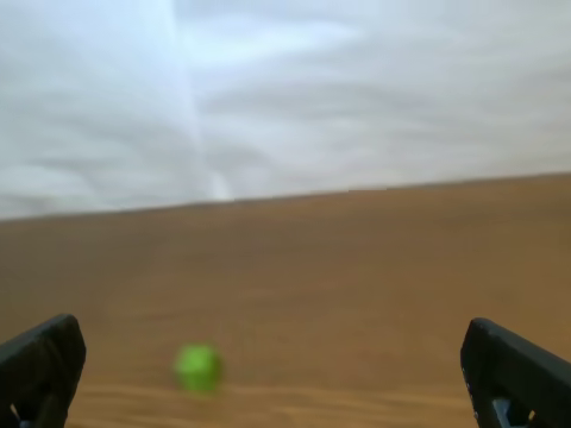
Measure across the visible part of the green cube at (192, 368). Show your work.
True size ~ 3.9 cm
Edge pixels: (175, 368), (220, 368)
Size in the image = 220 - 175 = 45 px
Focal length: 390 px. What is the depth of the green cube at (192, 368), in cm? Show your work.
Depth = focal length * true size / size in the image = 390 * 3.9 / 45 = 33.8 cm
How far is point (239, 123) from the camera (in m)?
0.595
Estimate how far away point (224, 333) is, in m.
0.368
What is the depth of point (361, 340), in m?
0.338
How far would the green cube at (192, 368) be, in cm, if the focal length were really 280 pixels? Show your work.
Depth = focal length * true size / size in the image = 280 * 3.9 / 45 = 24.3 cm
